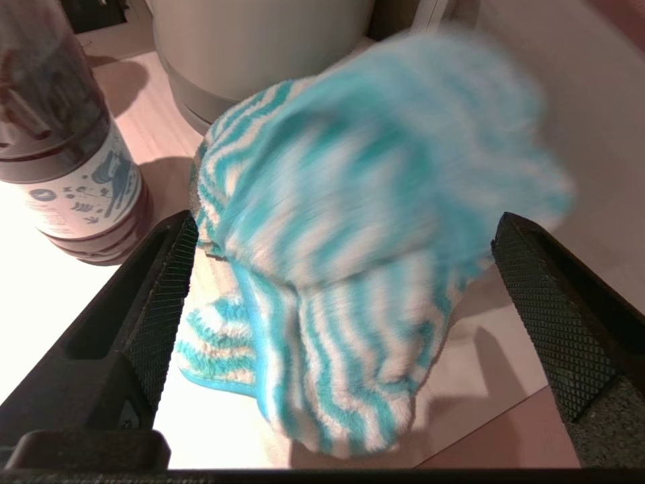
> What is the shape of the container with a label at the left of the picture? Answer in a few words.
Roughly cylindrical
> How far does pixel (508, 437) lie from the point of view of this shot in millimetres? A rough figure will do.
246 mm
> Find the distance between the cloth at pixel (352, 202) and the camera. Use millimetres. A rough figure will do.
168 mm
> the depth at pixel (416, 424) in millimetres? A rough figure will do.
247 mm
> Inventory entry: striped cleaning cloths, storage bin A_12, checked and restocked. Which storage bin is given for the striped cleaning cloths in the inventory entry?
The striped cleaning cloths are listed in storage bin A_12.
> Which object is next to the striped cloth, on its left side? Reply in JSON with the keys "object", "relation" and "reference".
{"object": "dark container with a label", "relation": "next to, on the left of", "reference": "striped cloth"}
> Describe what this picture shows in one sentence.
A crumpled turquoise and white striped cloth is between two dark gripper fingers, with a dark labelled container to the left and a pale, rounded object behind it.
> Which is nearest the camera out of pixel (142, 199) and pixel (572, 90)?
Pixel (572, 90)
